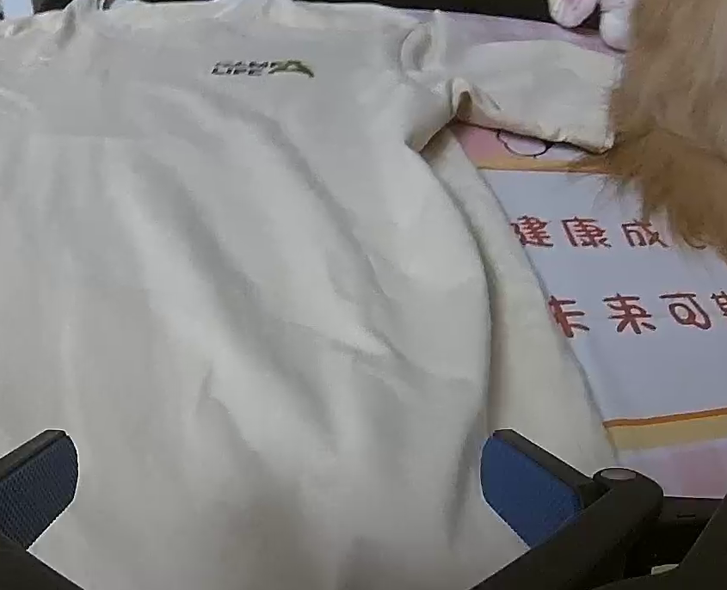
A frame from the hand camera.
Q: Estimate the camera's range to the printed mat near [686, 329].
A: Maybe 28.1 cm.
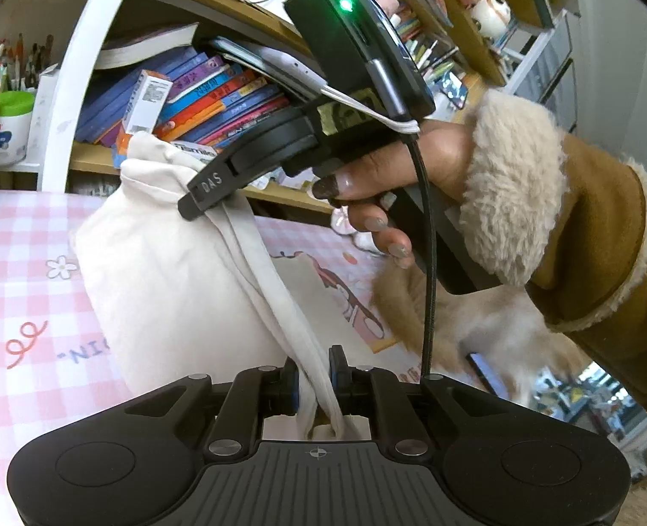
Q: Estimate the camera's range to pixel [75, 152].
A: Maybe 34.1 cm.
